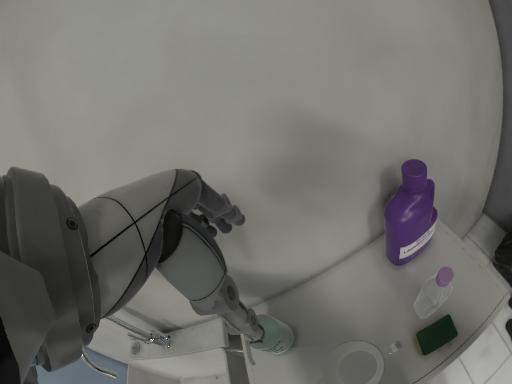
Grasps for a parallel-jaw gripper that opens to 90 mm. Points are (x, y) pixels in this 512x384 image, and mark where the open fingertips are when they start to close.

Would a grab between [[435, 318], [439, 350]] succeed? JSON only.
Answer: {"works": true}

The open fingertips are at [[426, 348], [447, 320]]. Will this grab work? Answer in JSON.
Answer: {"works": false, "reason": "too_narrow"}

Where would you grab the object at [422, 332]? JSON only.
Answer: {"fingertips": [[429, 321], [439, 351]]}

